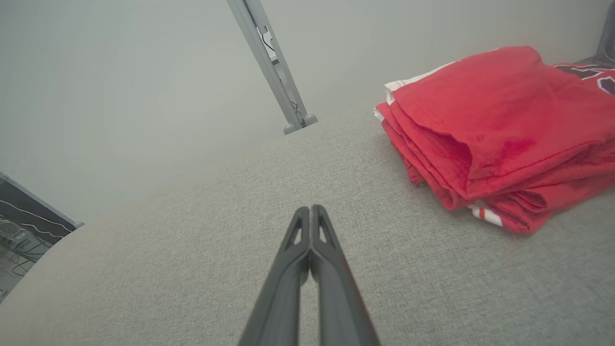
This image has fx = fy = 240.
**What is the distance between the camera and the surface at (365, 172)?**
About 25.9 cm from the camera.

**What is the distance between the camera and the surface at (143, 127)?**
About 72.3 cm from the camera.

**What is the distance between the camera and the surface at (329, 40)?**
About 63.6 cm from the camera.

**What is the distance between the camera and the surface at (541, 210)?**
About 15.3 cm from the camera.

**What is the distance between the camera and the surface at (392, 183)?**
About 23.4 cm from the camera.

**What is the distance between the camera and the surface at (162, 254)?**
About 29.1 cm from the camera.

